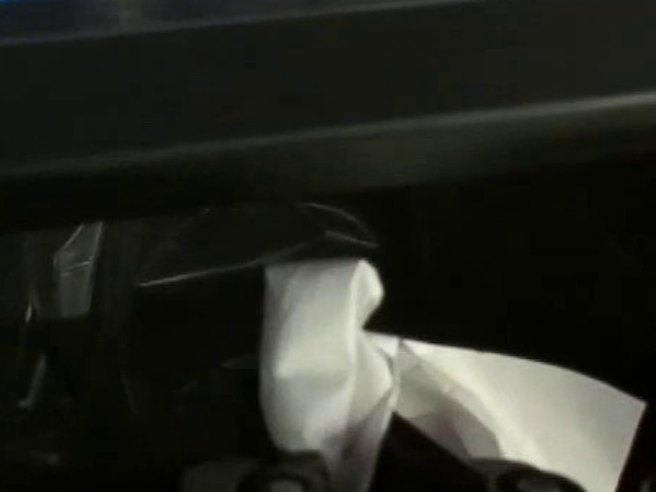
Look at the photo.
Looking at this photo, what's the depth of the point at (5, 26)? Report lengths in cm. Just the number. 12.7
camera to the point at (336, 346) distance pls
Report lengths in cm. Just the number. 16.0
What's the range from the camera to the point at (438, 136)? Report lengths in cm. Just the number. 14.4
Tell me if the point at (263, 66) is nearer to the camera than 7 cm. Nope
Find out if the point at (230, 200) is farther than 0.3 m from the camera Nope
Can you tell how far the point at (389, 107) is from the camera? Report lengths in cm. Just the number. 14.1
